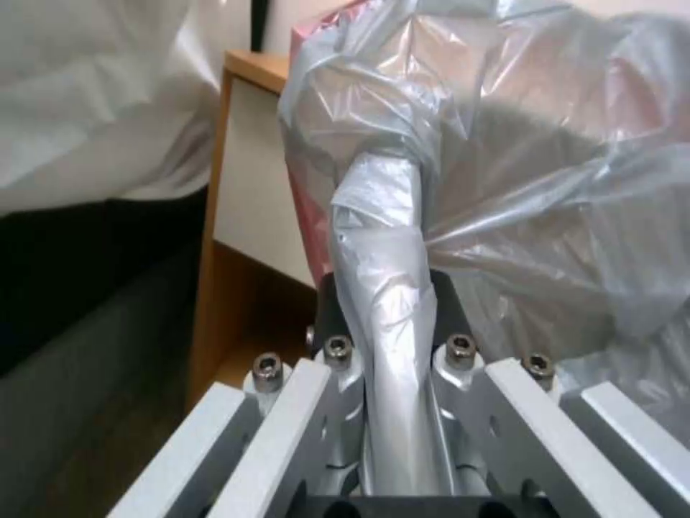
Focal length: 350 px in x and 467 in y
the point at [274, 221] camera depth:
15.5 in
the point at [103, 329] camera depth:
17.7 in
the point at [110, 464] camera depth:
18.7 in
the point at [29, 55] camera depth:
7.4 in
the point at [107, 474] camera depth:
18.3 in
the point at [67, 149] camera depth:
8.7 in
